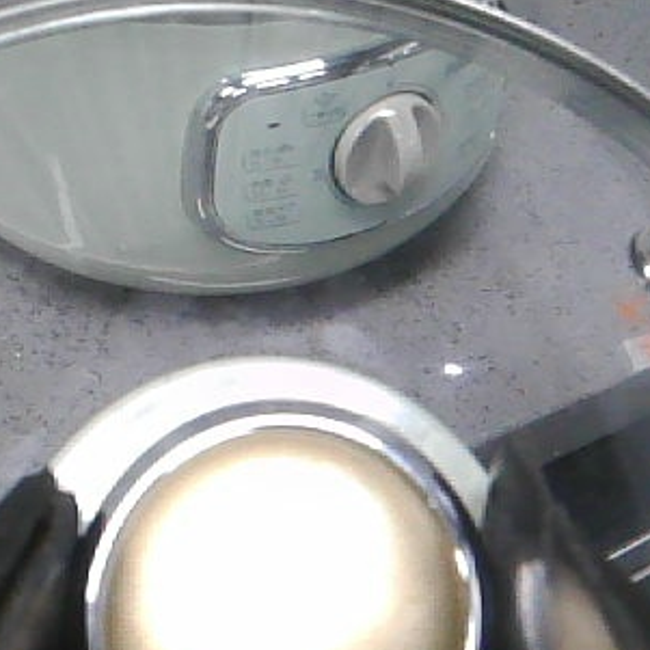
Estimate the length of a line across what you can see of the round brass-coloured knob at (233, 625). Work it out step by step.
Actual size ≈ 3.8 cm
Endpoints: (91, 625), (476, 625)
Size in pixels = 476 − 91 = 385 px
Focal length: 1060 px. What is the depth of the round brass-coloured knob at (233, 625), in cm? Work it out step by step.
Distance = focal length × actual size / size in pixels = 1060 × 3.8 / 385 = 10.5 cm
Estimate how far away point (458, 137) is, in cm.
35.4
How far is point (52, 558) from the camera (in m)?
0.102
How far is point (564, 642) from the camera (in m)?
0.092
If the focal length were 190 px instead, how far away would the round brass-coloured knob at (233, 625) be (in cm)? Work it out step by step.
Distance = focal length × actual size / size in pixels = 190 × 3.8 / 385 = 1.9 cm
